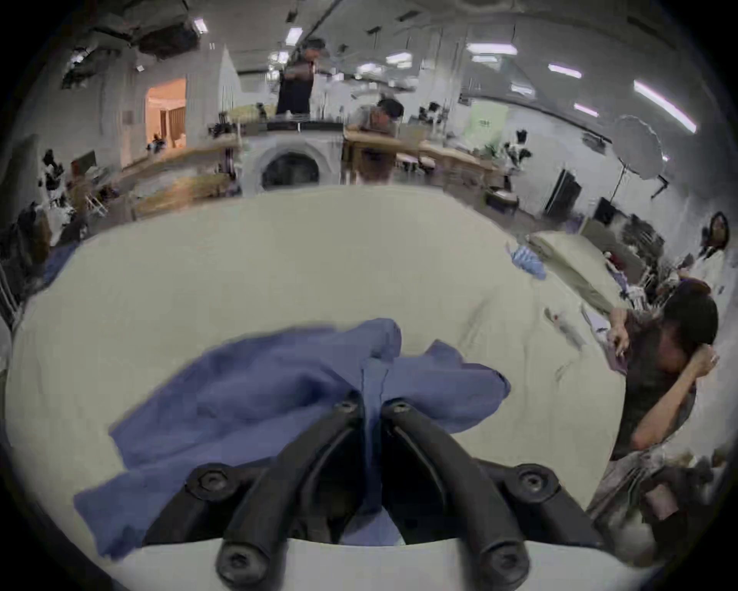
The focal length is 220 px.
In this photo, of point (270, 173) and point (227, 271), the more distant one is point (270, 173).
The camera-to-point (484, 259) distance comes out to 527 millimetres.
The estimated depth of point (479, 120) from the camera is 3404 millimetres.
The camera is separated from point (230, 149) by 856 millimetres.
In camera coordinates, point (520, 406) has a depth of 238 millimetres.
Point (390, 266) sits 424 millimetres from the camera.
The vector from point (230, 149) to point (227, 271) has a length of 1038 millimetres.
